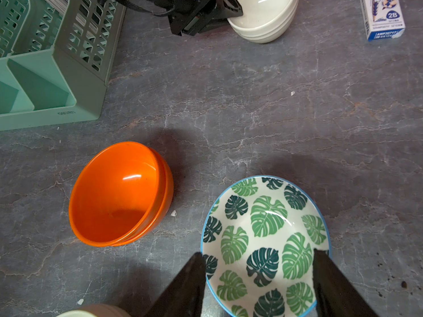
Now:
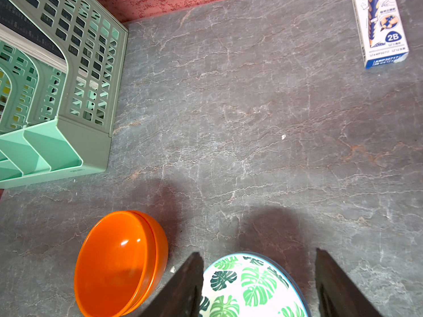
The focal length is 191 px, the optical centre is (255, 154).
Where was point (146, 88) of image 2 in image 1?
[150, 42]
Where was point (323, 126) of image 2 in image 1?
[329, 86]
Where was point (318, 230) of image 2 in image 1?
[323, 173]
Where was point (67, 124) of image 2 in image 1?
[64, 56]
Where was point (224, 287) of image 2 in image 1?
[235, 218]
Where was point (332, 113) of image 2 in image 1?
[338, 75]
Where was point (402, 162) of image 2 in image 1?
[397, 117]
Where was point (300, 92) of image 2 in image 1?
[309, 56]
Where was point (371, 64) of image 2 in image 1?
[372, 37]
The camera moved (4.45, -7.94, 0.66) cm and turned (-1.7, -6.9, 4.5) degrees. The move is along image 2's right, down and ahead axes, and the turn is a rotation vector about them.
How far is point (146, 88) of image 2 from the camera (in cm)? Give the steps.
Match in image 1: (150, 42)
Lens distortion: small, but non-square pixels can throw off triangulation
Depth by eye ≈ 39.3 cm
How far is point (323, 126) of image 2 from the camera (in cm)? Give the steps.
Match in image 1: (329, 86)
Lens distortion: small, but non-square pixels can throw off triangulation
Depth by eye ≈ 26.6 cm
